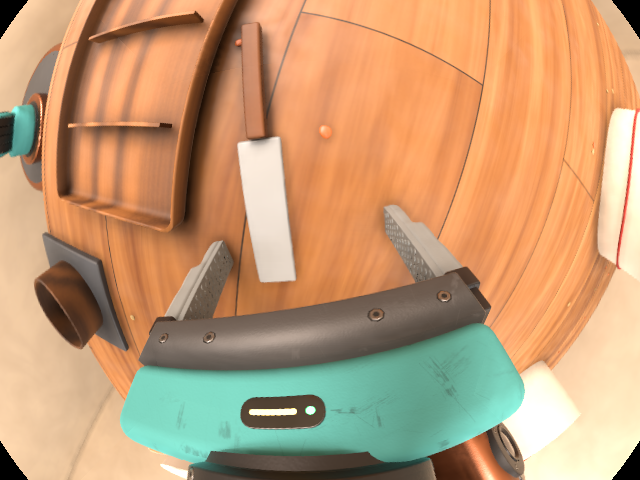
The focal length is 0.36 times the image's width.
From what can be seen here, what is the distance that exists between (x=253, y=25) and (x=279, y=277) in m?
0.172

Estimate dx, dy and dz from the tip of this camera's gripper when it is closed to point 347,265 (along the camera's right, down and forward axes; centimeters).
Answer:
(3.1, 2.1, 1.1)

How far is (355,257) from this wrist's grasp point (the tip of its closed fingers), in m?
0.041

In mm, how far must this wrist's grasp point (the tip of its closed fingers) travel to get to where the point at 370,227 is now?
46

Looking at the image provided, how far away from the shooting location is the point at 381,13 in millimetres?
94

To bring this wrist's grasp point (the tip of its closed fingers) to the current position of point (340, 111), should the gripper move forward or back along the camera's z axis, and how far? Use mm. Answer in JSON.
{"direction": "back", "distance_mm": 29}

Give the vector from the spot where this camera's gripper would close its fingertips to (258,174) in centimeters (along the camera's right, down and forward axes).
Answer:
(-2.7, -3.8, -1.9)

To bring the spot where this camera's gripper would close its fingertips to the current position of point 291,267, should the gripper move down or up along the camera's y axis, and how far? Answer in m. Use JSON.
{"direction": "down", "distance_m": 0.022}

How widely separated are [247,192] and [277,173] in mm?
23

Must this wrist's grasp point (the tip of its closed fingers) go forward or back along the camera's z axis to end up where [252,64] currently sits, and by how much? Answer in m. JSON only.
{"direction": "back", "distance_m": 0.051}

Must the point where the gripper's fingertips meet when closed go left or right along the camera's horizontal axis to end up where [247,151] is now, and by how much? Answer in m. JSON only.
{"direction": "left", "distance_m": 0.033}

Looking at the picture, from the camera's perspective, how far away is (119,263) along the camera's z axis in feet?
0.516

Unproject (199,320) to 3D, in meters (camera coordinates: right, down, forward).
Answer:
(-0.041, 0.028, 0.067)

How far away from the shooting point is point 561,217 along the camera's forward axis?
6.11 inches

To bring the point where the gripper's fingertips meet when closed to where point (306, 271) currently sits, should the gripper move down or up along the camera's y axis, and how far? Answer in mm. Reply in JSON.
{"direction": "down", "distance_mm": 26}

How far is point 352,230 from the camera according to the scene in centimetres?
15.4

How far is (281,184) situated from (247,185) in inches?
0.86

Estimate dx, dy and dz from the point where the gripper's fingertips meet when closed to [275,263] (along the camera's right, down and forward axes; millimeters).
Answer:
(-20, 19, 4)

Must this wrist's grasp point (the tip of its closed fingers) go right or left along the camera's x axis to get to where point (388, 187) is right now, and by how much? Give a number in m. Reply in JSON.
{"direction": "right", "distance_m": 0.056}

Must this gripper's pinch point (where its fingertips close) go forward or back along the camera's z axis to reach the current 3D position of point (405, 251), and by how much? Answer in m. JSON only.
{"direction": "back", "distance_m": 0.035}
